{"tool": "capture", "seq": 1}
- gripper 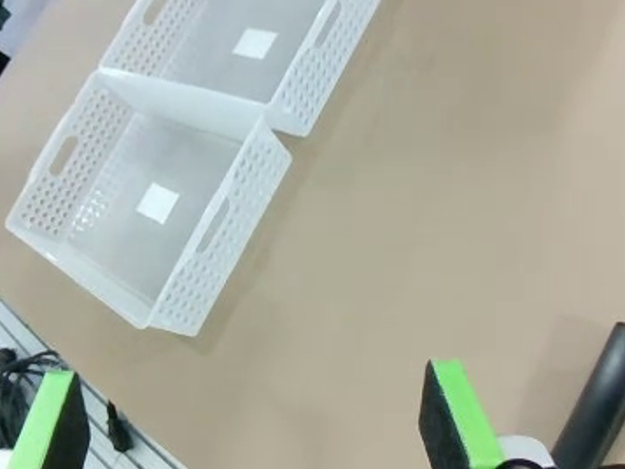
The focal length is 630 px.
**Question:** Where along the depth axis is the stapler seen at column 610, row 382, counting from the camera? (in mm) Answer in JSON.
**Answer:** {"answer_mm": 346}

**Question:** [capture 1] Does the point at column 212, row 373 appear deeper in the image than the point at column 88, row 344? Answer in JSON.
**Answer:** {"answer": false}

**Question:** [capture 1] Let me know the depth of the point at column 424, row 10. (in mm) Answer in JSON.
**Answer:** {"answer_mm": 585}

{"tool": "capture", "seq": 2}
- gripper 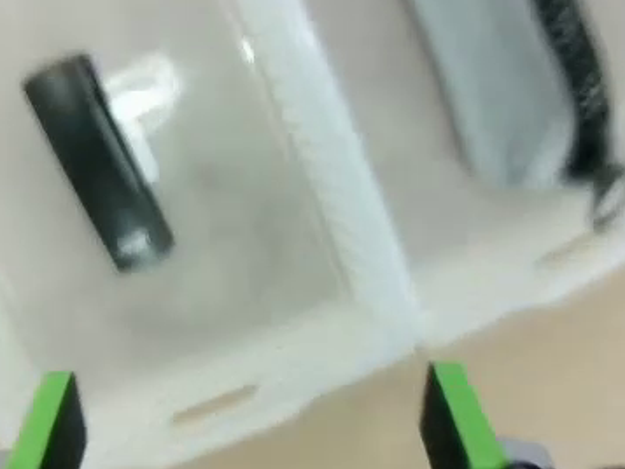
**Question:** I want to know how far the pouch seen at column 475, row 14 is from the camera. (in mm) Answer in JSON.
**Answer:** {"answer_mm": 308}

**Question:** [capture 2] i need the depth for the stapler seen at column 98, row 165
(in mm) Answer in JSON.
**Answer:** {"answer_mm": 291}

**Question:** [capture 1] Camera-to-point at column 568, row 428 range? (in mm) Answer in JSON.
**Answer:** {"answer_mm": 351}

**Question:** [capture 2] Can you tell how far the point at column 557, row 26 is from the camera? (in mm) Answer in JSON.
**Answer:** {"answer_mm": 270}

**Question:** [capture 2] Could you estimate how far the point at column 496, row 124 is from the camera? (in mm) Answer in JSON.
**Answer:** {"answer_mm": 331}

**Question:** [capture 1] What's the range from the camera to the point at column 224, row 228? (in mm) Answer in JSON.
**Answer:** {"answer_mm": 543}

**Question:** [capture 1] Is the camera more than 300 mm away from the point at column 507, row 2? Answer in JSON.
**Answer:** {"answer": true}

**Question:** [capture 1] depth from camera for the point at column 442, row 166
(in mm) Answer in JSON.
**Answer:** {"answer_mm": 515}

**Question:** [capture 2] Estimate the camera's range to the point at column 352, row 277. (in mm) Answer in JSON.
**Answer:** {"answer_mm": 358}

